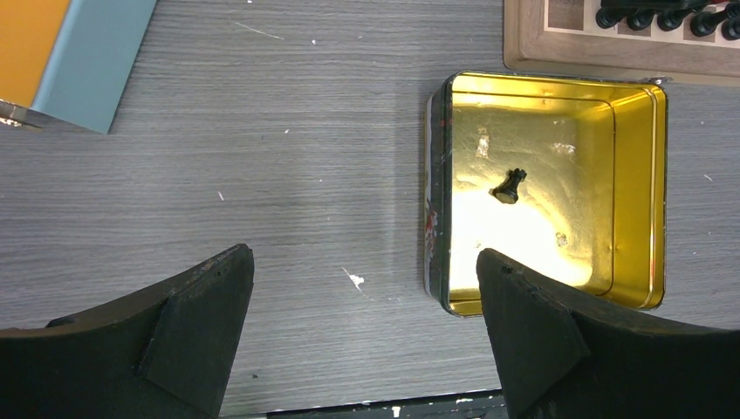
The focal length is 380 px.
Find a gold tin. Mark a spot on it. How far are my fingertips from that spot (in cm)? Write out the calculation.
Where the fingertips would meet: at (363, 257), depth ≈ 14.9 cm
Gold tin: at (574, 130), depth ≈ 32.0 cm
Ahead = object depth - fingertip depth = 32.0 - 14.9 = 17.1 cm
Right of the fingertips ≈ 17.8 cm
Down from the fingertips ≈ -8.7 cm
Total distance = √(ahead² + right² + down²) = √(17.1² + 17.8² + (-8.7)²) = 26.2 cm
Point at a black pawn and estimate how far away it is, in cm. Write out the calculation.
Position in the image: (504, 192)
Opposite edges: (499, 200), (525, 174)
Apparent span = √((525 - 499)² + (200 - 174)²) = 37 px
Actual span ≈ 3.1 cm
Distance from the camera = focal length × actual span / apparent span = 380 × 3.1 / 37 = 31.8 cm
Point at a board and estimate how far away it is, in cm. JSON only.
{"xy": [556, 43], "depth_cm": 29.3}
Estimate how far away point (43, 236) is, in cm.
26.5
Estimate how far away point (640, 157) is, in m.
0.296
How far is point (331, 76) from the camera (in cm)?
29.3
